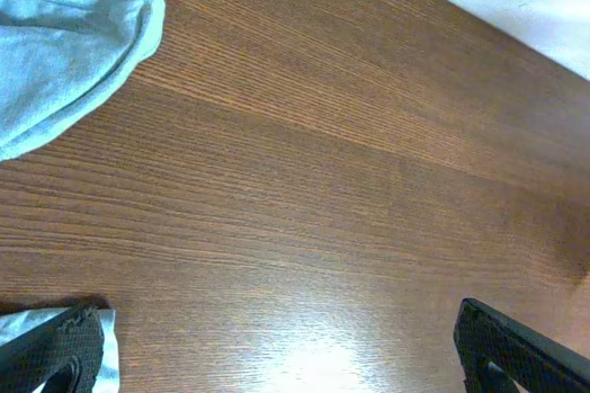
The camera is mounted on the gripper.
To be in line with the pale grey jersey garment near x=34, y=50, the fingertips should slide 119 mm left.
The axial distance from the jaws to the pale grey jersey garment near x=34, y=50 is 117 mm.
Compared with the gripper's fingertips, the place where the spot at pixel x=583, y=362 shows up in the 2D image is lower.
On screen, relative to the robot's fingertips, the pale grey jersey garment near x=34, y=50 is higher.
